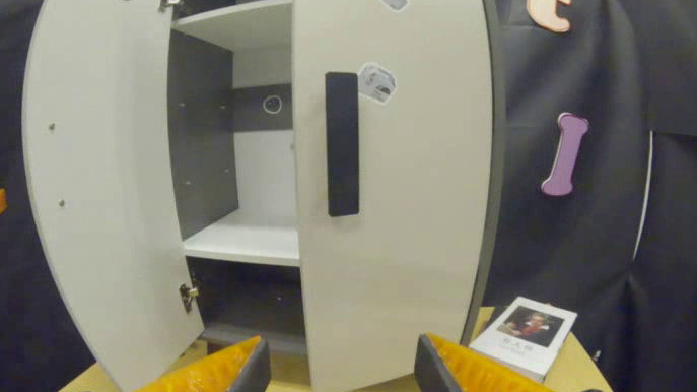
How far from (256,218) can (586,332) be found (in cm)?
132.0

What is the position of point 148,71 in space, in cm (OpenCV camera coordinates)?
(-28.9, -21.4, 38.0)

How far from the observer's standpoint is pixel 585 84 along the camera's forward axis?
0.78 meters

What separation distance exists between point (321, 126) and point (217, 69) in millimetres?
440

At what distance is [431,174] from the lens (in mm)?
374

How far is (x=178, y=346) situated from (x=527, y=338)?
0.68 m

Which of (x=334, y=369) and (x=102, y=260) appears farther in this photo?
(x=334, y=369)

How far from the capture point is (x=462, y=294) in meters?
0.44

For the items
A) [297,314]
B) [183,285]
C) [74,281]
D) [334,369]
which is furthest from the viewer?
[297,314]

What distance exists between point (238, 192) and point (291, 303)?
0.32m

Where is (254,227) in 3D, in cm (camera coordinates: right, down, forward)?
(-18.2, 6.9, 60.7)

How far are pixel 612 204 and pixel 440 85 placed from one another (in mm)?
936

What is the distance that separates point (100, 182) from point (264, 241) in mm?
295

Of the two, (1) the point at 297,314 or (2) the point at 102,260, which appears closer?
(2) the point at 102,260

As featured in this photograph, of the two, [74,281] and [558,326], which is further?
[558,326]

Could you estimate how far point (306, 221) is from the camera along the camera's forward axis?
327 millimetres

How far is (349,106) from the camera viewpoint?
0.30 metres

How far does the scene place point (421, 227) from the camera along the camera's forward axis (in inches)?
15.16

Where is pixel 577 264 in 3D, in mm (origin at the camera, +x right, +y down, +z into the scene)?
(806, 254, 907)

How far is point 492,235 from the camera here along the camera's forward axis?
425 millimetres

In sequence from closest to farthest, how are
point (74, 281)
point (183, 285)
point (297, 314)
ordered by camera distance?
point (74, 281), point (183, 285), point (297, 314)

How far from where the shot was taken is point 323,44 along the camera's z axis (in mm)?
290

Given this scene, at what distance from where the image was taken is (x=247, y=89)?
2.237 feet
